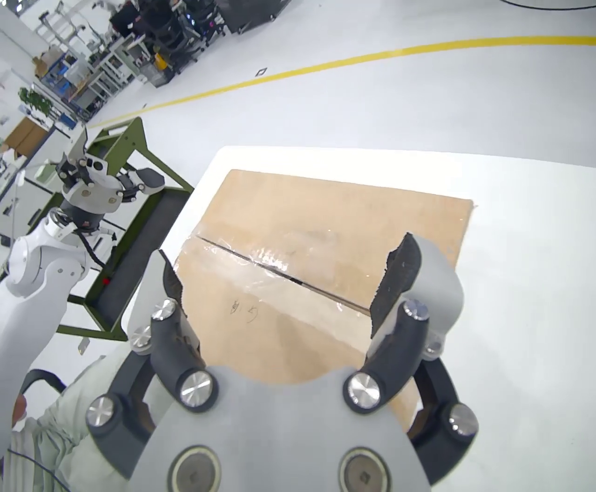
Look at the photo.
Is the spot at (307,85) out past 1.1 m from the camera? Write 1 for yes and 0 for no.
1
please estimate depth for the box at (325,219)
0.24 m
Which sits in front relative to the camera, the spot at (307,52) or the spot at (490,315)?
the spot at (490,315)
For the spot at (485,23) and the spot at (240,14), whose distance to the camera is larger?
the spot at (240,14)
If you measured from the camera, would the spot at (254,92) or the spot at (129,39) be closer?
the spot at (254,92)
